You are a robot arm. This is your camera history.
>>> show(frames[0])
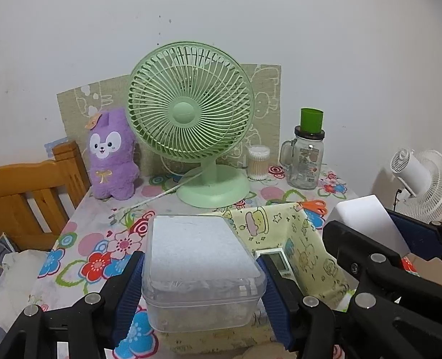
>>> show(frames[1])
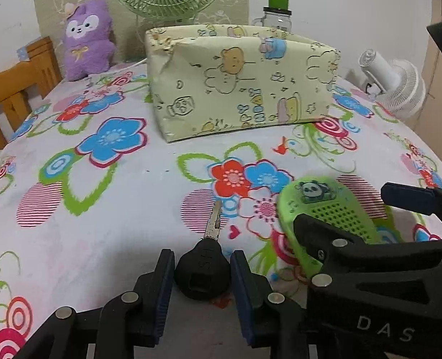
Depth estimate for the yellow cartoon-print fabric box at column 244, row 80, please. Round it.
18 centimetres
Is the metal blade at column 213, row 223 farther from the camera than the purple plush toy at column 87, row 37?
No
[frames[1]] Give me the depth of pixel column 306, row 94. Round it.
21 centimetres
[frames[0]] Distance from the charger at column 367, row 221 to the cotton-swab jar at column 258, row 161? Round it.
44 centimetres
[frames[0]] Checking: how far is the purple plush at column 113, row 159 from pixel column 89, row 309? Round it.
46 centimetres
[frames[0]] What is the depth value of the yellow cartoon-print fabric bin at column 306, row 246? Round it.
26 centimetres
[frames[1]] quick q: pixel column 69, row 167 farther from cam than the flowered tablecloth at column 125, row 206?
Yes
